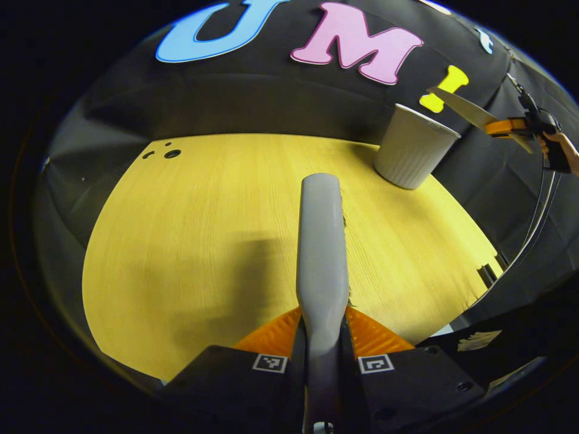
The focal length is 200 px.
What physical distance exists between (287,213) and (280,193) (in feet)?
0.199

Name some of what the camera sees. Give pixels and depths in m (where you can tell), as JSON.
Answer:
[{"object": "white ribbed garbage bin", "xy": [412, 150], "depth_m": 0.384}, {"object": "yellow desktop", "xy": [193, 241], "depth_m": 0.279}, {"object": "grey small broom", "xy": [319, 241], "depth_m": 0.122}, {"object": "dustpan", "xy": [465, 108]}]

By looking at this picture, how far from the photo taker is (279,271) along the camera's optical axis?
0.865 ft

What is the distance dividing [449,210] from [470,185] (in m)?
0.287

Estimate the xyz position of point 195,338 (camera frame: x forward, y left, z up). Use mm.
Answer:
(173, 128, -166)

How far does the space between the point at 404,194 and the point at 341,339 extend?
50.3cm

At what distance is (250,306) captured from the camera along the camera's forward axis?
0.221m

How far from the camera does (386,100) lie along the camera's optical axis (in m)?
0.492

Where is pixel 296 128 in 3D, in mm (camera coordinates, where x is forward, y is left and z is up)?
(588, -12, 339)

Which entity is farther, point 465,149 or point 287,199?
point 465,149

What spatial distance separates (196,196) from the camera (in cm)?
35.1

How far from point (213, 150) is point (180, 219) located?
0.912ft

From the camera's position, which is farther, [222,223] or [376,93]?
[376,93]

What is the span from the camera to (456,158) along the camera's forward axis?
561mm

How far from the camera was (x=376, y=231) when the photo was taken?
1.127ft

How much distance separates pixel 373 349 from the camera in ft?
0.228

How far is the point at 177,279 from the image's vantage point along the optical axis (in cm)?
22.9

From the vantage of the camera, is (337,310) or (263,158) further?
(263,158)
